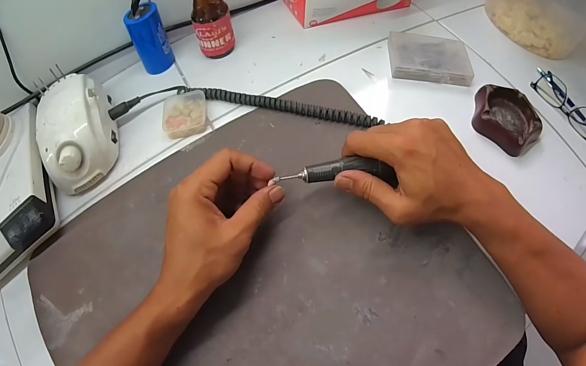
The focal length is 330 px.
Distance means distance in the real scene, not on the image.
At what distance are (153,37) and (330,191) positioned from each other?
1.046 feet

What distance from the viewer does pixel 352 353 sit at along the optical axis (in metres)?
0.276

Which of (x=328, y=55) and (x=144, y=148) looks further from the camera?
(x=328, y=55)

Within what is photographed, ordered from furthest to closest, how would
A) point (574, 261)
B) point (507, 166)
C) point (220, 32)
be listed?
point (220, 32) > point (507, 166) > point (574, 261)

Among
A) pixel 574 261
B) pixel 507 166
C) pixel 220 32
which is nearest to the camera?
pixel 574 261

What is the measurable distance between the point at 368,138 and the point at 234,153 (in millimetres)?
120

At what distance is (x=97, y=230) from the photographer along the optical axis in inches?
13.74

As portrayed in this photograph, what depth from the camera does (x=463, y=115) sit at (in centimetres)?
38.4

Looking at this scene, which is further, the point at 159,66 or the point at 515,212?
the point at 159,66

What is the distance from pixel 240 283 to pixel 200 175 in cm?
11.4

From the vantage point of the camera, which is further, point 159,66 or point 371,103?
point 159,66

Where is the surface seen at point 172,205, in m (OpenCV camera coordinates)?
(-0.104, 0.020, 0.271)

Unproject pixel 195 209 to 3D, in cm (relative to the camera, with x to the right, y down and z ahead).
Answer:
(-8.0, 2.2, 26.3)

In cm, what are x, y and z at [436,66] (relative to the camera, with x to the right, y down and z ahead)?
(19.2, -16.1, 40.0)

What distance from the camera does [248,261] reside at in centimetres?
32.1

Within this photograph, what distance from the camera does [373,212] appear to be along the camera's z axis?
332mm

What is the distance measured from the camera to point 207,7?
0.377m

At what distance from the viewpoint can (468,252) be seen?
306 millimetres

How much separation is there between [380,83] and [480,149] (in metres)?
0.156

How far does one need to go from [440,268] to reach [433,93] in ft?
0.762

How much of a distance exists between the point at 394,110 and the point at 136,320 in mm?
356

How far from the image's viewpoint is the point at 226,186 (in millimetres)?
325

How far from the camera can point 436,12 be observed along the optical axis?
19.20 inches
